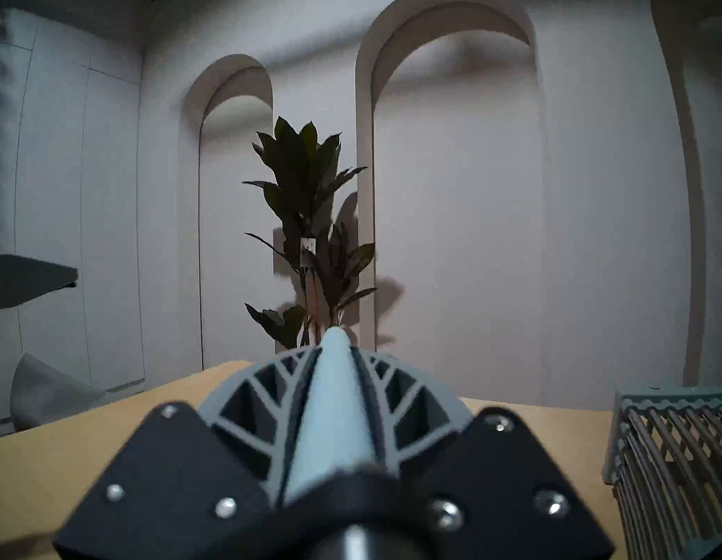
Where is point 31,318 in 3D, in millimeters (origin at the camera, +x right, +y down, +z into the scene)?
(-1901, 249, 1622)

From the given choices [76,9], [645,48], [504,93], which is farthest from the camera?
[76,9]

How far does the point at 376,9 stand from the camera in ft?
4.74

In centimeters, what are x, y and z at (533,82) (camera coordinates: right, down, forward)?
(77.2, -85.3, 137.8)

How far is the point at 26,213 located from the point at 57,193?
9.05 inches

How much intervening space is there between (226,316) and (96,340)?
2.906 ft

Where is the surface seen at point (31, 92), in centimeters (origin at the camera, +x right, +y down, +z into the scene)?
(-192.8, -108.6, 147.0)

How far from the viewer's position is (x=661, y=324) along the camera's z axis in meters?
1.11

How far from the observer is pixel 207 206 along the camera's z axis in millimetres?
2206

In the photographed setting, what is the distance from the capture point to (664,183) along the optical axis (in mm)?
1070

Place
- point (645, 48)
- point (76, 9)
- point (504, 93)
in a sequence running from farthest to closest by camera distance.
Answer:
1. point (76, 9)
2. point (504, 93)
3. point (645, 48)

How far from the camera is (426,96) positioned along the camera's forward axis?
1.58 m

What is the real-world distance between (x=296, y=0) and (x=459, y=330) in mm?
1929

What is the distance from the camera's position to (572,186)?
1209 mm

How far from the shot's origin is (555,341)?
1.27 metres

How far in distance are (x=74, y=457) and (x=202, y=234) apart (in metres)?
2.15

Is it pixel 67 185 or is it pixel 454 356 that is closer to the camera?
pixel 454 356

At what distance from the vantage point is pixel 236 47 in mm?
1792

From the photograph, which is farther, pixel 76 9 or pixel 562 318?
pixel 76 9

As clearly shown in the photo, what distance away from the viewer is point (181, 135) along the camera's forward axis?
2059 millimetres

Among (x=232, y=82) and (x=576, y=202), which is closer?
(x=576, y=202)

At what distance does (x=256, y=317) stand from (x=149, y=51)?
2.28m

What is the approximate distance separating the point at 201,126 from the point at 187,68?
391 millimetres
